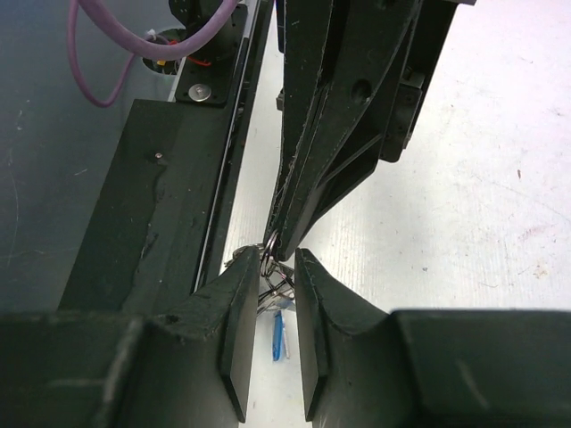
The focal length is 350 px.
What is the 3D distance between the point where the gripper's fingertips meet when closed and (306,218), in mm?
27

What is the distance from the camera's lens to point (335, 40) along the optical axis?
5.40 inches

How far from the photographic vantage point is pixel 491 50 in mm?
521

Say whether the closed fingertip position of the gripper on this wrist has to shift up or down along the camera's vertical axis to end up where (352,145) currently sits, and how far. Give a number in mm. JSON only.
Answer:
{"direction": "up", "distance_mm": 51}

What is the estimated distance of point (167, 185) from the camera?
422 mm

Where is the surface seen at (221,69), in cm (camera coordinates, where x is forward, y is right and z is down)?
(48.8, -8.6, -20.1)

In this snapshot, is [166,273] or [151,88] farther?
[151,88]

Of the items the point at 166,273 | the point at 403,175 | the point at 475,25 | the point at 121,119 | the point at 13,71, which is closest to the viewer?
the point at 166,273

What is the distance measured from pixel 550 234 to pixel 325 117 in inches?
15.55

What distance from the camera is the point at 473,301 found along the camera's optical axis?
1.213 feet

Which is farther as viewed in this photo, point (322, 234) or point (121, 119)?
point (121, 119)

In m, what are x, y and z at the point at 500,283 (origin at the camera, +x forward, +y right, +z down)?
(0.378, 0.236, 0.077)

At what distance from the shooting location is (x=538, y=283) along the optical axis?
0.378 m

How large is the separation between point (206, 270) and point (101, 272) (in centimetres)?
11.3

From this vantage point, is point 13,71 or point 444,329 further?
point 13,71

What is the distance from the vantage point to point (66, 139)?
447 millimetres

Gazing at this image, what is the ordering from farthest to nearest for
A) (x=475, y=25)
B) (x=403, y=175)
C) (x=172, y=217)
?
1. (x=475, y=25)
2. (x=403, y=175)
3. (x=172, y=217)

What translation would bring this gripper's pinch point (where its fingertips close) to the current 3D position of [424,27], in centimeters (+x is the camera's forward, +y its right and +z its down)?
(0.0, 6.3, -9.8)

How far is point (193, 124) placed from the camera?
0.459 m

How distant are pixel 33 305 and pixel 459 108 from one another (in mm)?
566

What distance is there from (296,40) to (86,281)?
349mm

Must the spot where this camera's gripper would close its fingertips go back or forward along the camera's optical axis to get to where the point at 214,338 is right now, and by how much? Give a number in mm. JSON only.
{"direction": "back", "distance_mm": 94}

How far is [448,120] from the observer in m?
0.467

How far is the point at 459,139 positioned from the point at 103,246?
456 millimetres

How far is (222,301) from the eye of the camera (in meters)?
0.088

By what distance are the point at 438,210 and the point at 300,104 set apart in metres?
0.321

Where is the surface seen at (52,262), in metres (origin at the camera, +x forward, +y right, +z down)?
(0.382, -0.254, 0.055)
